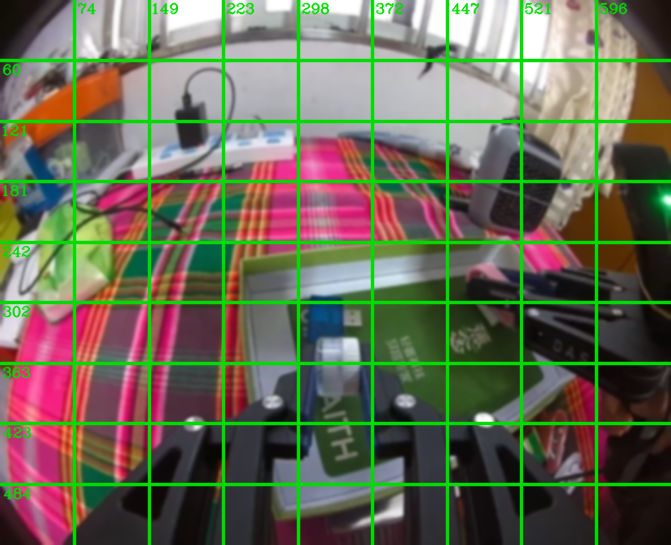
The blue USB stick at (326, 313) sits 6.2 in from the camera.
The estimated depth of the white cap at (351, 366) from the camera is 4.0 in.
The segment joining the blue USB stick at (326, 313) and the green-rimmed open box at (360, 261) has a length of 1.9 in.
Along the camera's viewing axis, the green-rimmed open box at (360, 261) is 7.2 in out.
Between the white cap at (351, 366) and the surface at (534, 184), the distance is 11.2 in.
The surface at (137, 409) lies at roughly 4.5 in from the camera.
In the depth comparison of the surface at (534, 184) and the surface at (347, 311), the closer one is the surface at (347, 311).
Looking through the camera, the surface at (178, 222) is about 8.9 in away.
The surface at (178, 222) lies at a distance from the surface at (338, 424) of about 9.3 in.
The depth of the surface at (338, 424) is 5.1 in.
